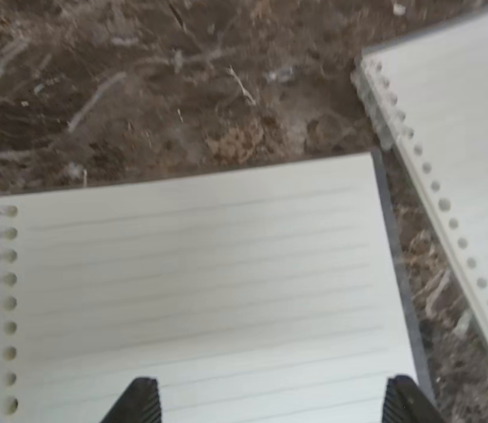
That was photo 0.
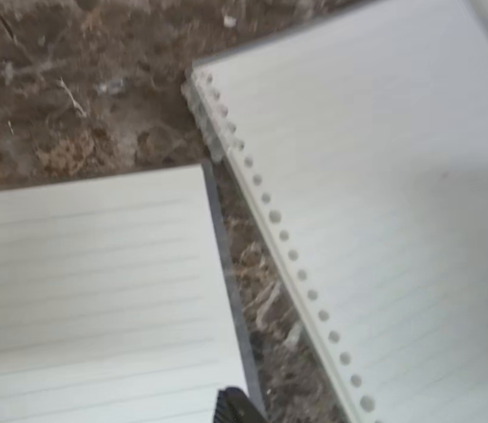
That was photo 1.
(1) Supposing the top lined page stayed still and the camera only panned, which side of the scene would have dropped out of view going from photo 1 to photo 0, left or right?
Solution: right
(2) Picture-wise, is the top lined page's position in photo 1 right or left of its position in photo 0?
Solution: left
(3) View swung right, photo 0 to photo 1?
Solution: yes
